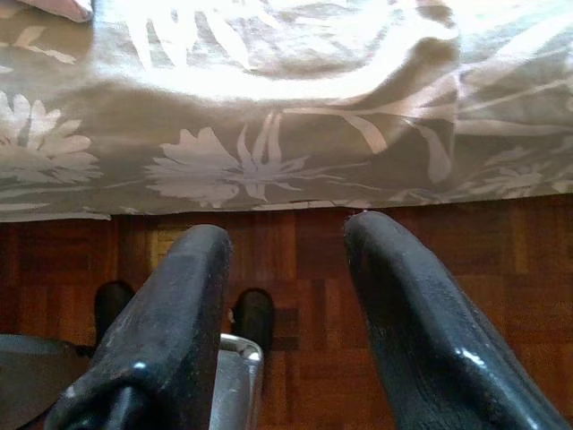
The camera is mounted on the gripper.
Relative to the camera, the spot at pixel <400, 253> sits at a depth of 7 cm.
Along the camera's viewing axis, the spot at pixel <295, 138> is 31 cm out.
Looking at the spot at pixel <195, 265> and the spot at pixel <317, 351>, what sits nearer the lens is the spot at pixel <195, 265>.
